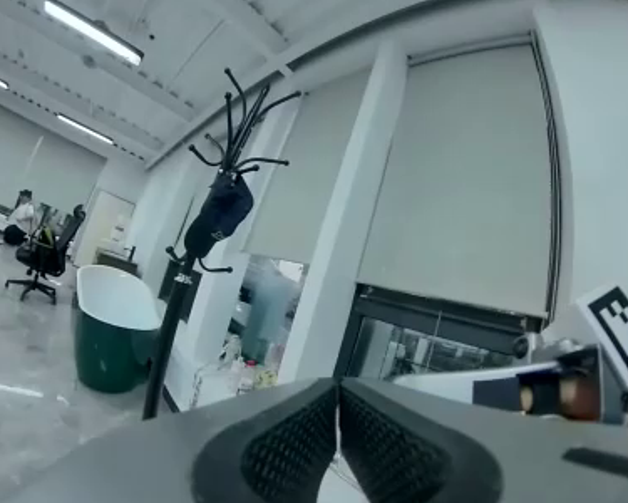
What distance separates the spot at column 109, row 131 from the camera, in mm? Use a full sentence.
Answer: The spot at column 109, row 131 sits 3672mm from the camera.
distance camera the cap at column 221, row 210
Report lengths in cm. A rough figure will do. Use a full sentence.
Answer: The distance between the lens and the cap at column 221, row 210 is 72cm.
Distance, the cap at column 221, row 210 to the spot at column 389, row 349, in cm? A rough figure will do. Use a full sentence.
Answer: A straight line from the cap at column 221, row 210 to the spot at column 389, row 349 would be 102cm long.
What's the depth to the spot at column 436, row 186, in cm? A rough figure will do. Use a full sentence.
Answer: The camera sees the spot at column 436, row 186 at a depth of 101cm.
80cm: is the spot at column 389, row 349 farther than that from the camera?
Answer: yes
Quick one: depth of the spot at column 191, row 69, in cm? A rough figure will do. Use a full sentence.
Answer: In this image, the depth of the spot at column 191, row 69 is roughly 233cm.
